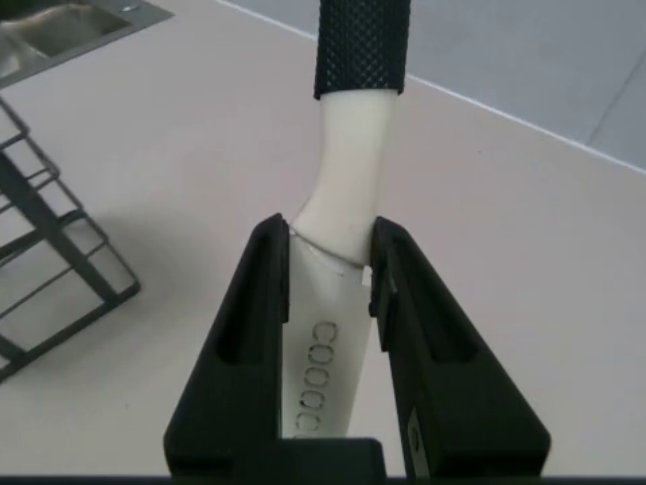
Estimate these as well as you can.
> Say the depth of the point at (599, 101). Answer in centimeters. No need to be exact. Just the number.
47
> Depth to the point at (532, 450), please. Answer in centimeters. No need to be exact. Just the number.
7
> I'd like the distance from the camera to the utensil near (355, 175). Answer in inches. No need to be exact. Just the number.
4
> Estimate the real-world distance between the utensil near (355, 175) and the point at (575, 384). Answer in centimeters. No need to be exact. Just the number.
29
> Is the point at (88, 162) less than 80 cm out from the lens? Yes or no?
yes
